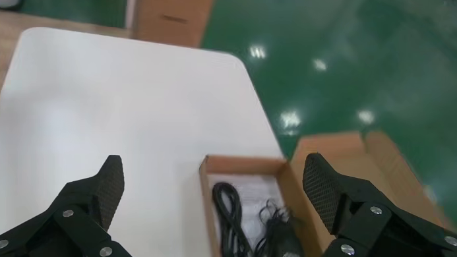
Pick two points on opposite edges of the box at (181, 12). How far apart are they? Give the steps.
True size ~ 27.4 cm
Endpoints: (137, 6), (208, 16)
Apparent size = sqrt((208 - 137)**2 + (16 - 6)**2) = 72 px
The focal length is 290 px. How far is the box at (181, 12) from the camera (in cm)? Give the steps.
Distance from the camera = focal length * true size / apparent size = 290 * 27.4 / 72 = 110.4 cm
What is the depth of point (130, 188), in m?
0.470
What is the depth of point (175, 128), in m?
0.559
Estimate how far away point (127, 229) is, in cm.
43.0
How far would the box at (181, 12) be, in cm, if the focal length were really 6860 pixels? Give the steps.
Distance from the camera = focal length * true size / apparent size = 6860 * 27.4 / 72 = 2610.6 cm
